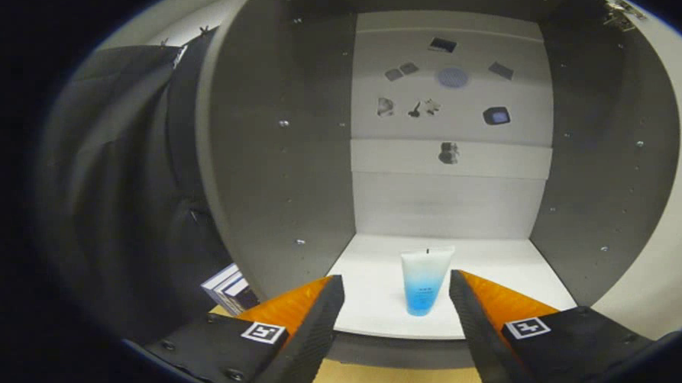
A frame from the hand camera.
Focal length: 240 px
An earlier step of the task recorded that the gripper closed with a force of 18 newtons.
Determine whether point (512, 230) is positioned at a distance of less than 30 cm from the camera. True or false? false
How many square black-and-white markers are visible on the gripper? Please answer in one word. Two
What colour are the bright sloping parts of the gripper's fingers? Orange.
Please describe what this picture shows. A wide-angle view shows a two-fingered gripper in front of a grey-sided compartment with a tube standing on its white floor and several small pictures on its back wall.
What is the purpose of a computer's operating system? An operating system manages a computer's hardware and provides services for the programs that run on it.
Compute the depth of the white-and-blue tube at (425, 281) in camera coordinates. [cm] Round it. roughly 25 cm
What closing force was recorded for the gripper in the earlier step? The recorded closing force was 18 newtons.
